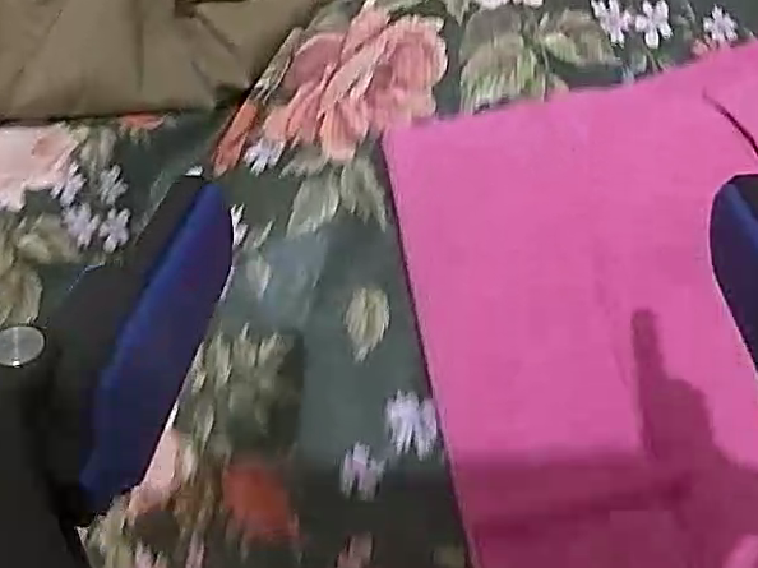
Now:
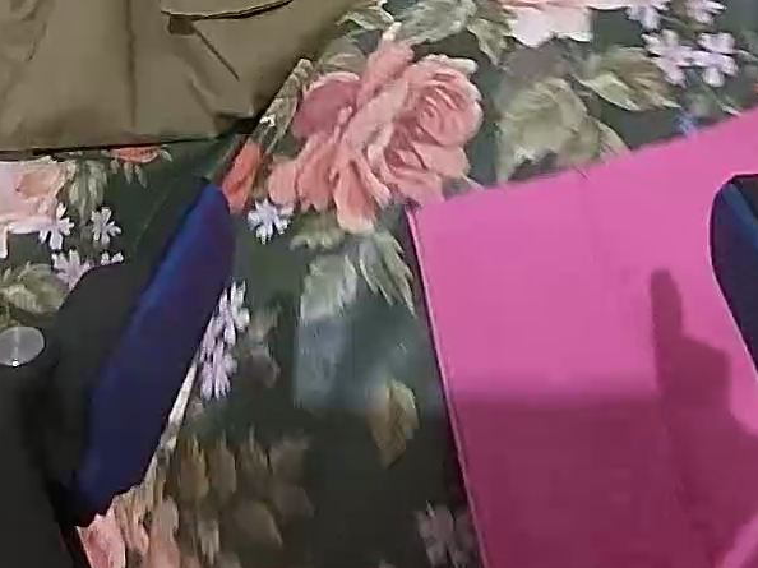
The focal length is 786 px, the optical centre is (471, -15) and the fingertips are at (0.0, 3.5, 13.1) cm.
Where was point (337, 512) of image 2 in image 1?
[317, 400]
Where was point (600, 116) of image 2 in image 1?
[550, 68]
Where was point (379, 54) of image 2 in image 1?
[361, 18]
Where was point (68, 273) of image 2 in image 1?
[77, 227]
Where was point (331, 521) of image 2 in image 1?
[312, 409]
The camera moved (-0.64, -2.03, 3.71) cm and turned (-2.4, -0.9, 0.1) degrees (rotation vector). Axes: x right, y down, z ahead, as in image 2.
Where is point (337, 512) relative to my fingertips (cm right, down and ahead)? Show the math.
Match in image 1: (317, 400)
Lens distortion: too large to triangulate
Depth by eye: about 14.7 cm
Right of the camera: about -3.0 cm
Down from the camera: about 11.9 cm
From the fingertips = (right, down, depth) - fingertips = (-3.0, 11.9, 14.7) - (0.0, 3.5, 13.1) = (-3.0, 8.4, 1.6) cm
Is that point where the fingertips would close? no
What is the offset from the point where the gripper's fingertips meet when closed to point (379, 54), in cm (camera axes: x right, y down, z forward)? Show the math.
Match in image 1: (361, 18)
Lens distortion: small
With the camera's turn undone = (361, 18) rotated by (2.4, 0.9, -0.1) degrees = (374, -15)
Shift in y = -15 - 54 = -69 px
Pixels from centre = -15 - (-15) = 0 px
Depth = (focal length * move down - pixels from centre * move ahead) / shift = (786 * (-2.03) - 0 * 3.71) / (-69) = (-1595.58 - 0) / (-69) = -1595.58 / (-69) = 23.1 cm
Right of the camera = (x - centre x) * depth / focal length = (379 - 471) * 23.1 / 786 = -2.7 cm
Down from the camera = (y - centre y) * depth / focal length = (54 - (-15)) * 23.1 / 786 = 2.0 cm
From the fingertips = (right, down, depth) - fingertips = (-2.7, 2.0, 23.1) - (0.0, 3.5, 13.1) = (-2.7, -1.5, 10.0) cm
Is that point where the fingertips would close? no
